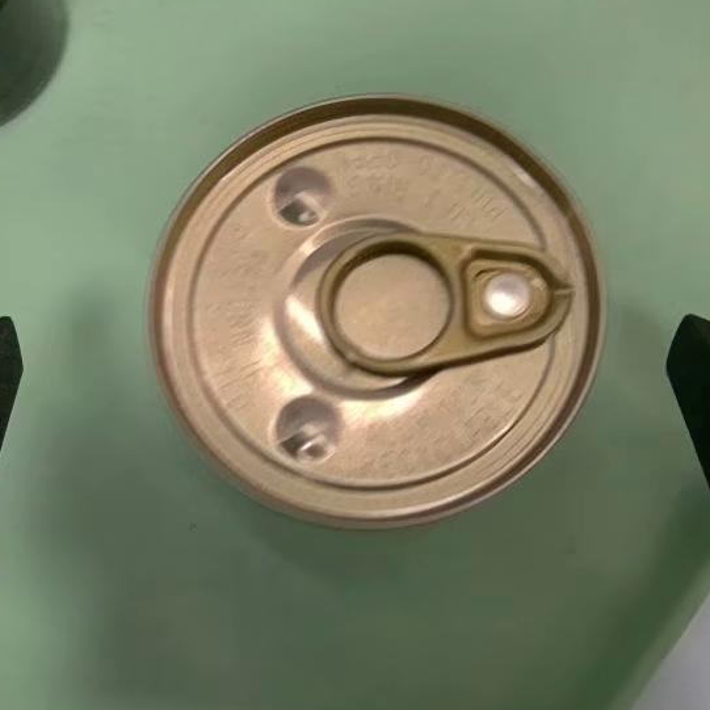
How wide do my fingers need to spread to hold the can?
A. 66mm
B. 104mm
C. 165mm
A

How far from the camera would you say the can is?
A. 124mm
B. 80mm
A

